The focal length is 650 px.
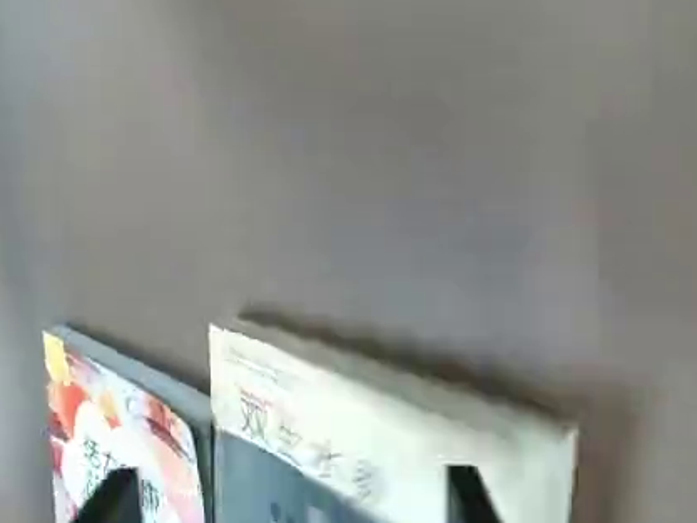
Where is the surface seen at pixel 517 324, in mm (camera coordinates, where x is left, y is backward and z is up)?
(-54, -209, -20)

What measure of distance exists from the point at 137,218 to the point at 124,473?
22.0 cm

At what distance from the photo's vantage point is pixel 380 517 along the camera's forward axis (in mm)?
241

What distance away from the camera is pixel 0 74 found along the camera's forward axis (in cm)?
41.5

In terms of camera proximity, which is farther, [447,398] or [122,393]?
[122,393]

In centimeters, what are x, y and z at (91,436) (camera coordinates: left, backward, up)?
(15.7, -39.0, -10.7)

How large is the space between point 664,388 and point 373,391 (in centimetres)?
9.5

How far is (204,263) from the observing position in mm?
307

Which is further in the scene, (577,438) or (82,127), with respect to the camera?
(82,127)

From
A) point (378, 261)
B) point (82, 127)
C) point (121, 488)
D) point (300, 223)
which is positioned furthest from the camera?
point (82, 127)

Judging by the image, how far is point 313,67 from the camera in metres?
0.247

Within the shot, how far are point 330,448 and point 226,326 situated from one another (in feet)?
0.248

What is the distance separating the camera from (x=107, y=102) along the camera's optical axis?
0.340 m

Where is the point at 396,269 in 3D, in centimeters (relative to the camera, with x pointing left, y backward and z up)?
(-1.7, -23.6, -0.3)

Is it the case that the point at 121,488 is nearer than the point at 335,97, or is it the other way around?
the point at 121,488

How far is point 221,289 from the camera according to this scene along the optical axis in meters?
0.301

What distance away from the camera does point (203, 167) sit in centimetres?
29.7

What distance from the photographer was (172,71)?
11.88 inches

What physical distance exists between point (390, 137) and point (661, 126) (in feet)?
0.291

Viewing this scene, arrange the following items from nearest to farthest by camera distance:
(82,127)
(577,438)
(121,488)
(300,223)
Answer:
(121,488) < (577,438) < (300,223) < (82,127)

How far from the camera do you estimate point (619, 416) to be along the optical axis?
0.192 metres

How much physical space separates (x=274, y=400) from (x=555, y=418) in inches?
4.60

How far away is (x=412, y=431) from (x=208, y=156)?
15.4 centimetres
